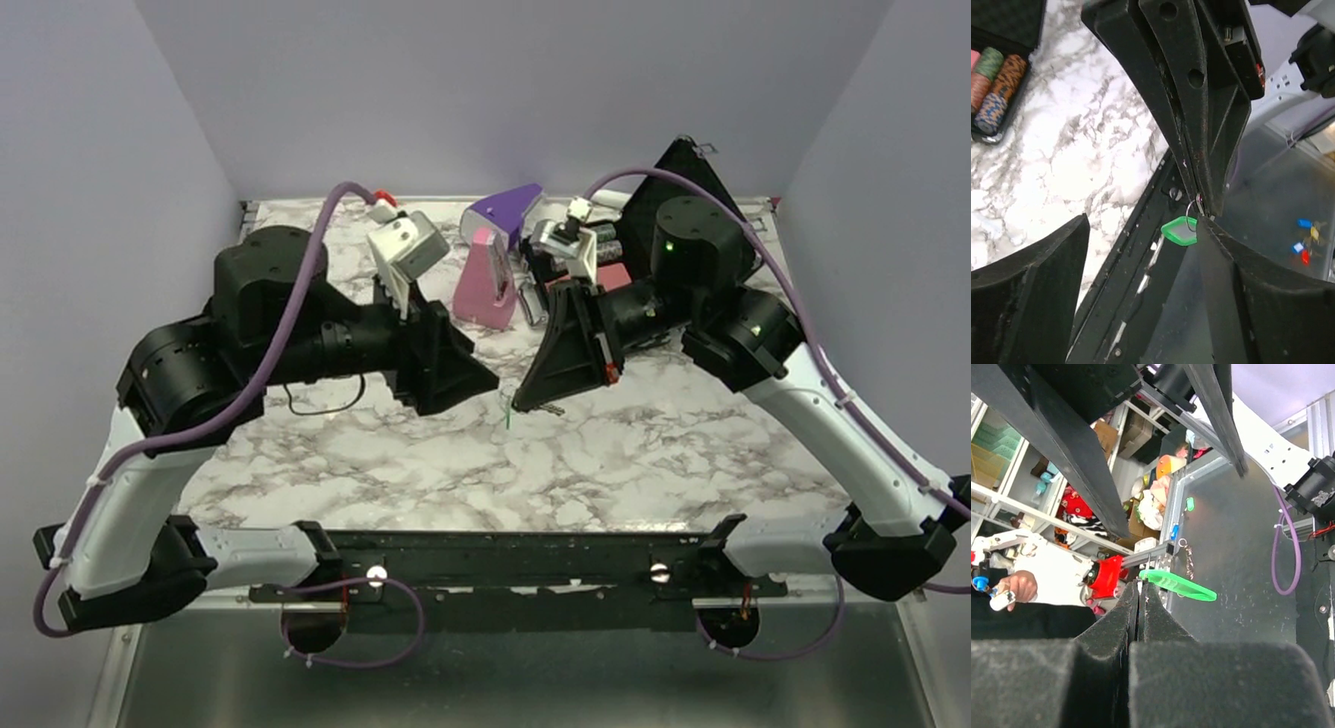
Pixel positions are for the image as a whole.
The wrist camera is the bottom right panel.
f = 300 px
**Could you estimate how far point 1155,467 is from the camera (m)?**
2.667 m

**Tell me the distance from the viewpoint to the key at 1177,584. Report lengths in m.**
0.161 m

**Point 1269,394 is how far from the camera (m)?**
0.679 m

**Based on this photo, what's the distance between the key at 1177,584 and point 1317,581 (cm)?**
45.5 cm

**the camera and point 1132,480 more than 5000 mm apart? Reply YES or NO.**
NO

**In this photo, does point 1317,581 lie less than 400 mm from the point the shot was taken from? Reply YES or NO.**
NO

